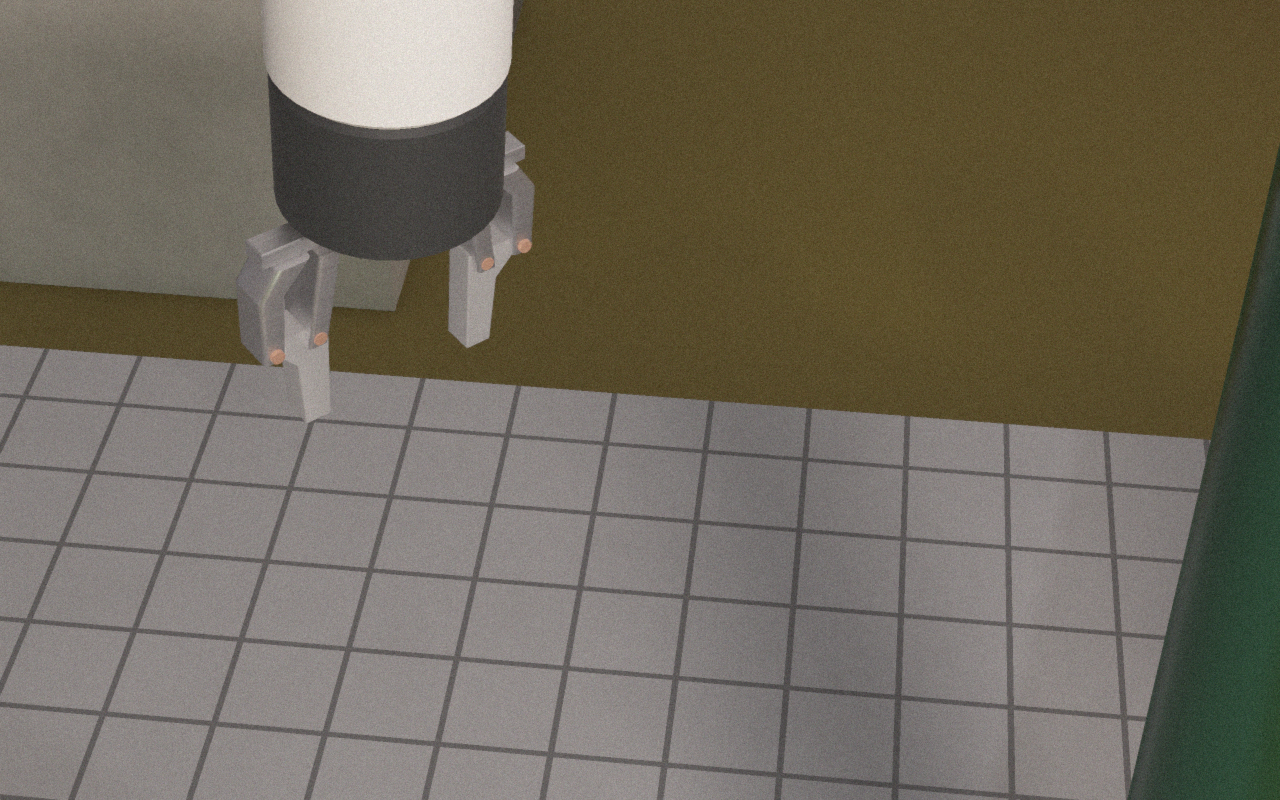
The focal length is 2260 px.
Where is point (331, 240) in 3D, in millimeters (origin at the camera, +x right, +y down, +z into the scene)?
(-89, -46, 653)

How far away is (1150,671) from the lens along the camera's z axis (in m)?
0.876

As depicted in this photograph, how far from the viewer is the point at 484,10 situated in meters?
0.609

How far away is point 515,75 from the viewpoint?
2.328 metres

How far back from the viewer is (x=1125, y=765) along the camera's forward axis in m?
0.841

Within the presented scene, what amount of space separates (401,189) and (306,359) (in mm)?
81

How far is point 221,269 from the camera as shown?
202.7 cm

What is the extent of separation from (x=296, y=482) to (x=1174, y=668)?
600mm

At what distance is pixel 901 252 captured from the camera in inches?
83.15

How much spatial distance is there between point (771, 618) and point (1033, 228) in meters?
1.310

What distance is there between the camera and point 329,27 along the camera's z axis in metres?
0.599

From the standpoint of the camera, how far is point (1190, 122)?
7.456ft

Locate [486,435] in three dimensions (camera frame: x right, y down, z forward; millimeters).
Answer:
(-66, 15, 974)

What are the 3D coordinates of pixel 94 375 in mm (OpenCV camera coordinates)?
(-242, -11, 1001)

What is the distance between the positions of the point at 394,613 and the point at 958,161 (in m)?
1.423

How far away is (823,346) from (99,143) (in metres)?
0.656

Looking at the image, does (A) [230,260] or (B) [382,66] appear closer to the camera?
(B) [382,66]

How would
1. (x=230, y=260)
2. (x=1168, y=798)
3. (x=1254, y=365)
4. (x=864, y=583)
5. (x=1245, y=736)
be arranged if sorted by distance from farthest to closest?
(x=230, y=260)
(x=864, y=583)
(x=1168, y=798)
(x=1245, y=736)
(x=1254, y=365)

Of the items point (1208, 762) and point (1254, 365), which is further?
point (1208, 762)

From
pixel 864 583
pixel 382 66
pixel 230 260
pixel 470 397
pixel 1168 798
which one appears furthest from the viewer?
pixel 230 260

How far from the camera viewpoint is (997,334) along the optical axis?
2.025m

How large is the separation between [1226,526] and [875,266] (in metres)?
1.736
